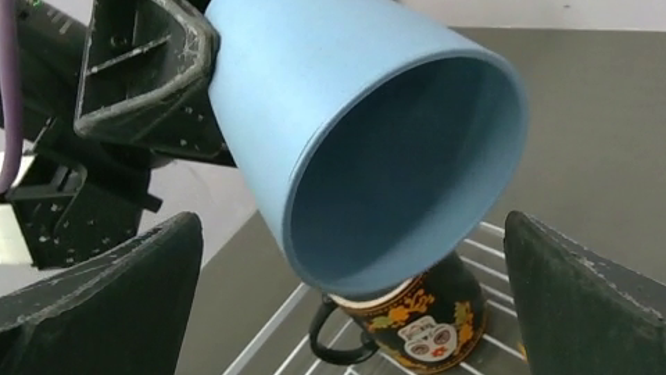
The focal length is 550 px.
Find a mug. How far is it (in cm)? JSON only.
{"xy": [426, 321], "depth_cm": 42.2}
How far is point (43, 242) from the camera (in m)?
0.318
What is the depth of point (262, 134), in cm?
13.3
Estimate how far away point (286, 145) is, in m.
0.123
